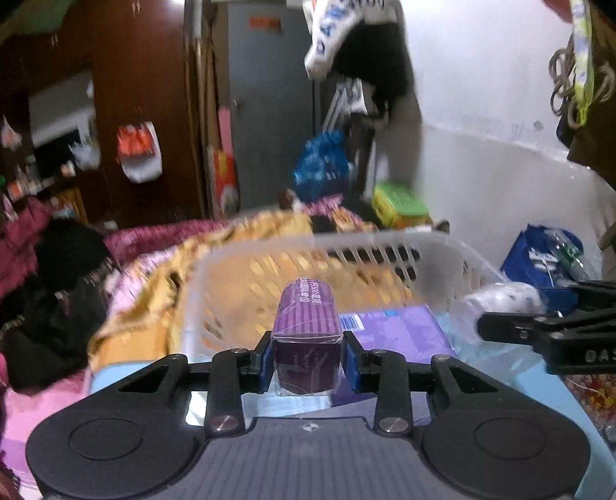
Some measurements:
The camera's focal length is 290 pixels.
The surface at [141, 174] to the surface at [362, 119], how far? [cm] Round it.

roughly 162 cm

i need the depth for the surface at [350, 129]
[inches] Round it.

Roughly 60 in from the viewpoint.

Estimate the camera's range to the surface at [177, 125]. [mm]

Close to 1776 mm.

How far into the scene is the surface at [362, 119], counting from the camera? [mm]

The surface at [362, 119] sits about 1238 mm away.

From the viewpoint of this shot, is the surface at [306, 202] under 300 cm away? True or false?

true

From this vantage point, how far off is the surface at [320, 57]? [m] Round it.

About 0.85 m.

